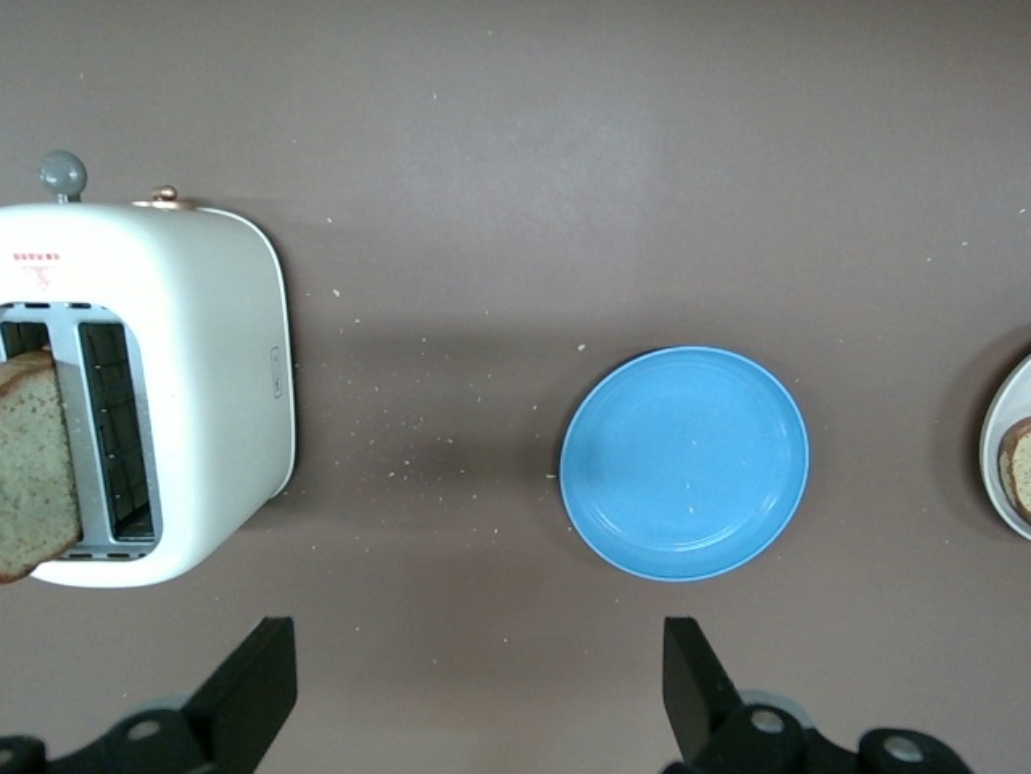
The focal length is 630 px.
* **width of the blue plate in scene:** 198 millimeters
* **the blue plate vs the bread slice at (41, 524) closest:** the bread slice
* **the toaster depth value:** 328 millimeters
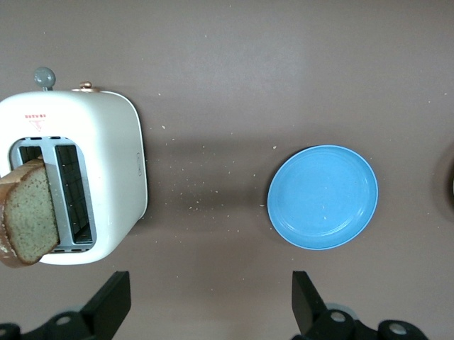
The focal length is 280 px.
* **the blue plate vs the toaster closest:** the toaster
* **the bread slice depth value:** 300 millimeters
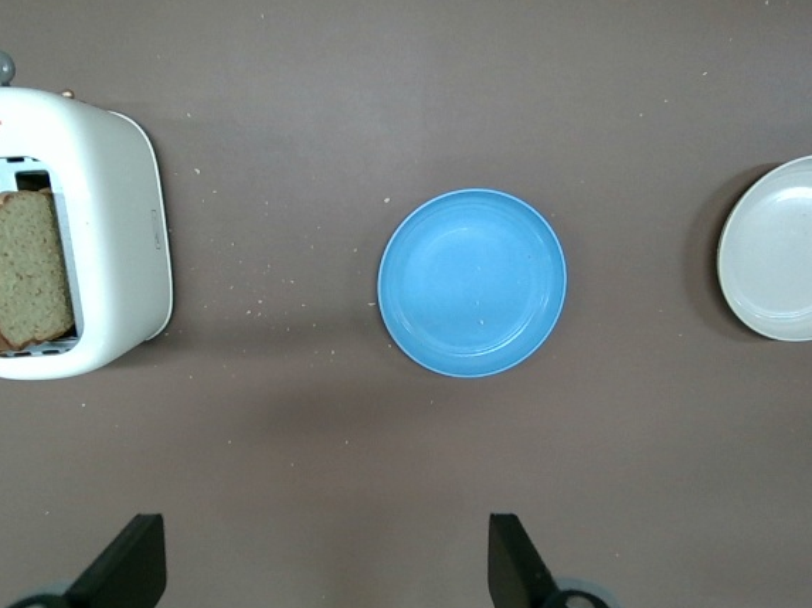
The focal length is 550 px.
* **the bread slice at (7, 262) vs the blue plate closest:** the bread slice
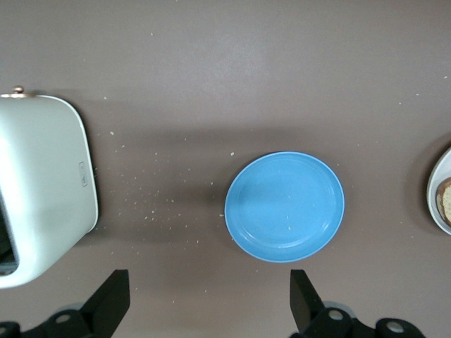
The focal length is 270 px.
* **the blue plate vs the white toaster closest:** the white toaster
